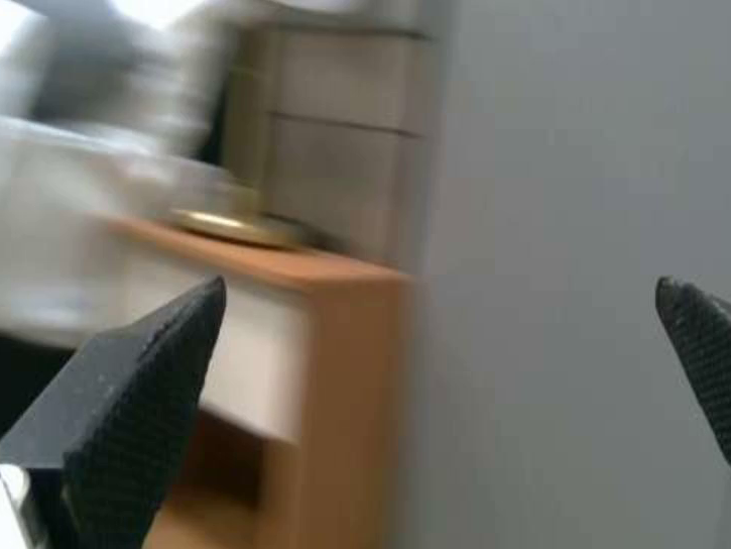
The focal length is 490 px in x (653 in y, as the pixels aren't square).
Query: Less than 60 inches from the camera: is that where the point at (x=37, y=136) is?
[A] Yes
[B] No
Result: [A]
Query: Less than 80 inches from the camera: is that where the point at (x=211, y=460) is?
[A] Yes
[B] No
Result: [A]
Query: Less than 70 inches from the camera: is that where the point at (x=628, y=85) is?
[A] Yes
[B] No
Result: [A]
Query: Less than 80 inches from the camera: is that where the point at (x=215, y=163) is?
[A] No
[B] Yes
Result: [B]
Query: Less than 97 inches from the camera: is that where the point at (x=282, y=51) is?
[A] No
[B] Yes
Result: [B]
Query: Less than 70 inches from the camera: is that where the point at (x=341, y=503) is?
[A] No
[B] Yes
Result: [B]
